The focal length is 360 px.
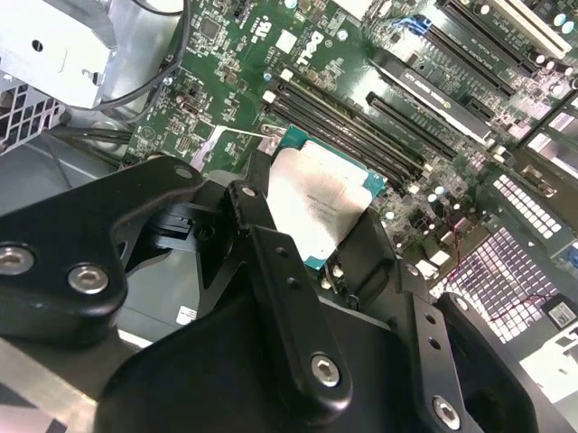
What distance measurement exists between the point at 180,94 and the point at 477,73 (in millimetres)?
230

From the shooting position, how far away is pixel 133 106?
311mm

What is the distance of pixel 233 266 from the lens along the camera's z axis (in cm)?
9.3

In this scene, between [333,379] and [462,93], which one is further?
[462,93]

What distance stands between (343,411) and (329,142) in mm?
264

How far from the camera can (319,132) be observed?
303mm

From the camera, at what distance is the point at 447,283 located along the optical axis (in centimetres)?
33.1

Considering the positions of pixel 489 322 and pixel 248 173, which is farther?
pixel 489 322

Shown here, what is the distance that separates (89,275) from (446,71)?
29.4 centimetres

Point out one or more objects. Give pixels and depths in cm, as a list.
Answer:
- cpu (321, 203): 14.4 cm

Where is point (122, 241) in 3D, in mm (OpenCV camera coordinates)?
(-38, 6, 82)

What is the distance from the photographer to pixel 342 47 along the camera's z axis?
10.63 inches

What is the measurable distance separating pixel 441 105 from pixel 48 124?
30.8cm

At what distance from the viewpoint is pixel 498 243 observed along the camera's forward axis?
0.989 ft

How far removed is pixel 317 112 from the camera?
0.961 ft

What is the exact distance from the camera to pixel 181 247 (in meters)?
0.104

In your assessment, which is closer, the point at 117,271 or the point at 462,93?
the point at 117,271

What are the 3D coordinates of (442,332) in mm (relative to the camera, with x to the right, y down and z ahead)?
(40, 30, 91)
